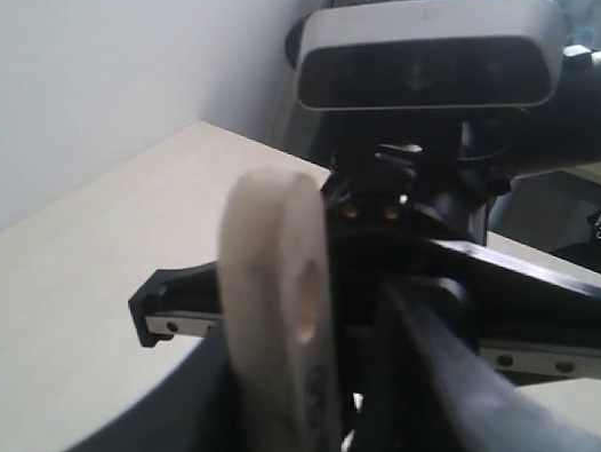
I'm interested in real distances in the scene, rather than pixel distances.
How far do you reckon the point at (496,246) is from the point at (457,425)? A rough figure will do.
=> About 32 inches apart.
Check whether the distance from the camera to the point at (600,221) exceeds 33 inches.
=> yes
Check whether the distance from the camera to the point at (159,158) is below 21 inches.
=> no
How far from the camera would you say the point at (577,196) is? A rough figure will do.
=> The camera is 67 inches from the point at (577,196).
